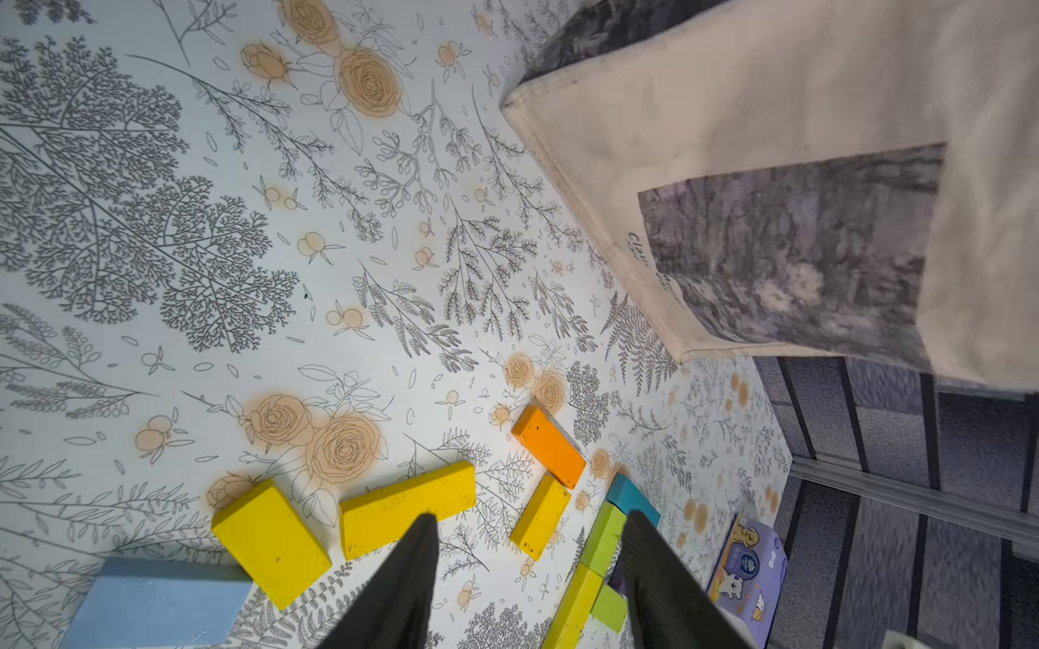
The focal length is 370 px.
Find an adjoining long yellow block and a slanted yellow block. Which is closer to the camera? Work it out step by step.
Adjoining long yellow block: at (376, 515), depth ≈ 23.1 cm
Slanted yellow block: at (261, 530), depth ≈ 19.4 cm
Depths: 19.4 < 23.1
Answer: slanted yellow block
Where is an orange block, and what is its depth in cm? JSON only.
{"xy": [536, 431], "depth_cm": 31.2}
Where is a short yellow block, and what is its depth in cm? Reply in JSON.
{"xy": [582, 591], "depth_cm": 35.2}
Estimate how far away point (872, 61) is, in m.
0.17
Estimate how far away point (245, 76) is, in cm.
19.7
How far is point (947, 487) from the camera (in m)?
0.64
